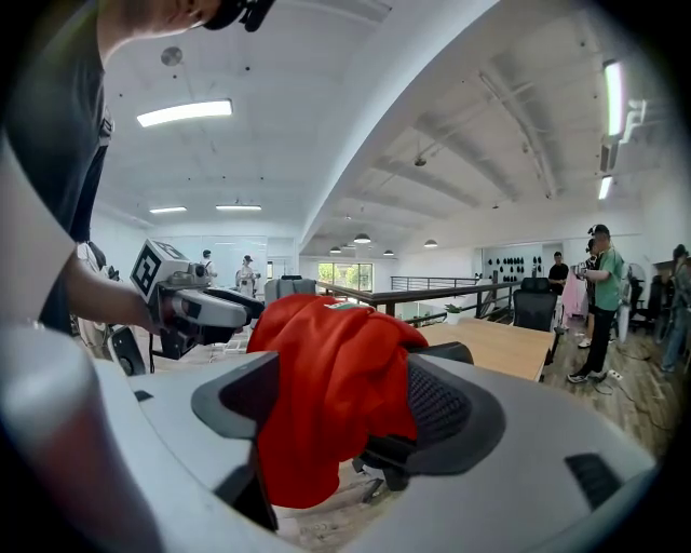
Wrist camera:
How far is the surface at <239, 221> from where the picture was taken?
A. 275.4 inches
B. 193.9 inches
B
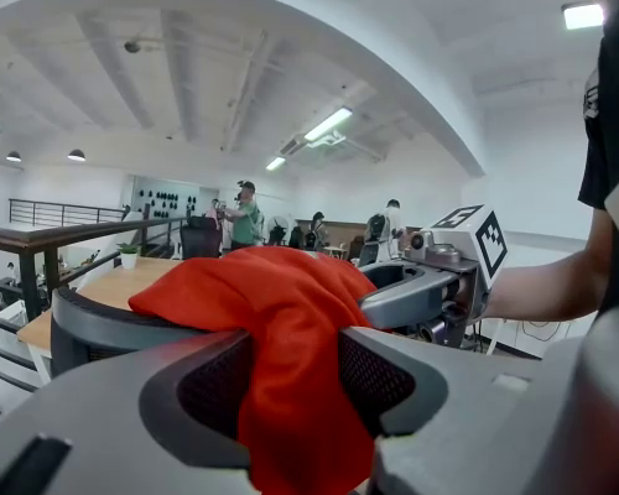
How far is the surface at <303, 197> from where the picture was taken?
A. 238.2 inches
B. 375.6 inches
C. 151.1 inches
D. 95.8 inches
A
